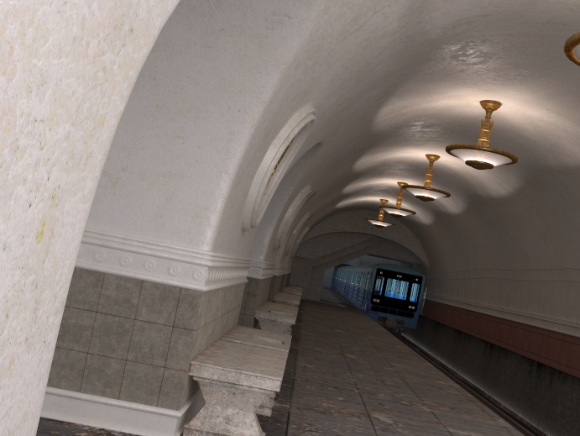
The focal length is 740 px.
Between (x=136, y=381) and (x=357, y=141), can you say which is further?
(x=357, y=141)

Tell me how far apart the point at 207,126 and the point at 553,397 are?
11253 millimetres

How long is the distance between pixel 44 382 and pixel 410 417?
5.71m

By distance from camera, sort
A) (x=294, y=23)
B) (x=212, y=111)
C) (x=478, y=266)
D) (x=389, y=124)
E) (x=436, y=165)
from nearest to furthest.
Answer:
(x=294, y=23)
(x=212, y=111)
(x=389, y=124)
(x=436, y=165)
(x=478, y=266)

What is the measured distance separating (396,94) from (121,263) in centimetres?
534

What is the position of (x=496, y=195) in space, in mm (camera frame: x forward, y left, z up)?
(15695, -4416, 486)

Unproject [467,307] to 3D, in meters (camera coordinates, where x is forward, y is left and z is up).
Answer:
(21.94, -5.32, -2.68)

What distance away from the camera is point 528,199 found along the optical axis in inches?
556

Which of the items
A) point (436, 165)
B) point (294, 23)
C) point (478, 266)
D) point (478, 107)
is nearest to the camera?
point (294, 23)

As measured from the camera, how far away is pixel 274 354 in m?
6.07

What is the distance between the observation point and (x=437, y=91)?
9.76m

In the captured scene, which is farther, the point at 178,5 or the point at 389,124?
the point at 389,124

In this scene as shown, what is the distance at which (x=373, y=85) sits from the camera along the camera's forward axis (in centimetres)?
803

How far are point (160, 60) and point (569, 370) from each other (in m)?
10.8

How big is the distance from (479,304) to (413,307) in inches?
365

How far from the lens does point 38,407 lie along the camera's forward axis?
208 cm

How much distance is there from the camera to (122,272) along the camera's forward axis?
4.87 metres

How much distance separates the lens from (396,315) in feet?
97.6

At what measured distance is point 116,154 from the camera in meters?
4.91

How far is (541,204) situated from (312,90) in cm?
886

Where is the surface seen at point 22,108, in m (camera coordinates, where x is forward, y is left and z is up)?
(1.54, 0.54, 0.22)

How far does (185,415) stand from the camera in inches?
205

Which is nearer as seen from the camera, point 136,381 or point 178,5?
point 178,5
